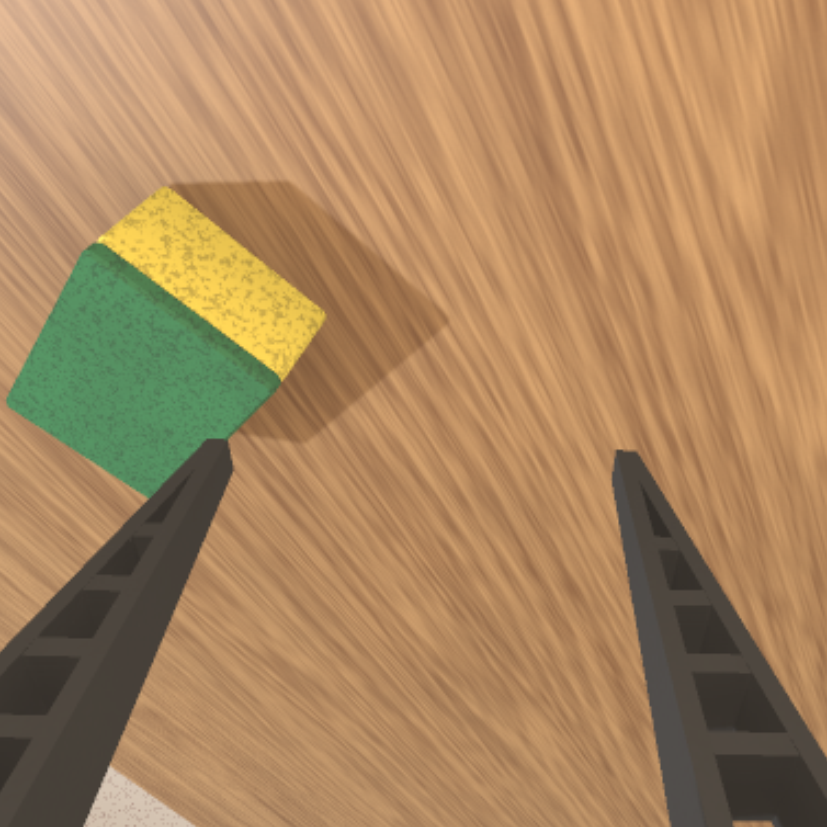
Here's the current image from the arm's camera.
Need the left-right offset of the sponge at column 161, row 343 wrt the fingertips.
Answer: 0.079 metres left
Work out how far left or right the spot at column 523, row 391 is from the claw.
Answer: 0.020 metres right
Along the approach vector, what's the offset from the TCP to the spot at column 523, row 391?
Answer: 0.097 metres
